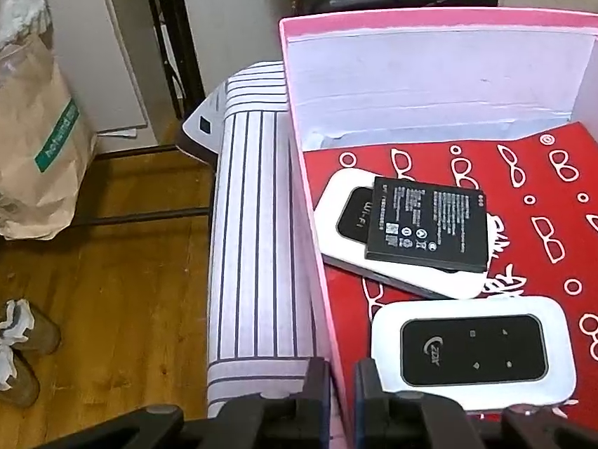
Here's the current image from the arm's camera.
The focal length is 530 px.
[request] camera fixed. does the black battery at column 429, row 225 move left or right to get centred horizontally?
[reply] left
[request] To put the paper bag at column 20, row 158 where the black battery at column 429, row 225 is, should it go right or left in the photo?
[reply] right
[request] Relative to the white pocket router at column 344, row 206, is the paper bag at column 20, row 158 on the left or the right in the image?
[reply] left
[request] Toward the pink box at column 402, row 76 in the image: is the white pocket router at column 344, row 206 moved up or down?
[reply] up
[request] quick depth q: does the paper bag at column 20, row 158 need to go farther from the cam or closer to the cam to get to the black battery at column 429, row 225?
[reply] closer
[request] In the picture, does the path from the black battery at column 429, row 225 to the pink box at column 402, row 76 go down or up?
[reply] up
[request] Does sliding the white pocket router at column 344, row 206 across to the paper bag at column 20, row 158 bring it closer to the camera or take it farther from the camera?
[reply] farther
[request] Does the black battery at column 429, row 225 come in wider than 0.1 m? Reply YES or NO.
[reply] NO
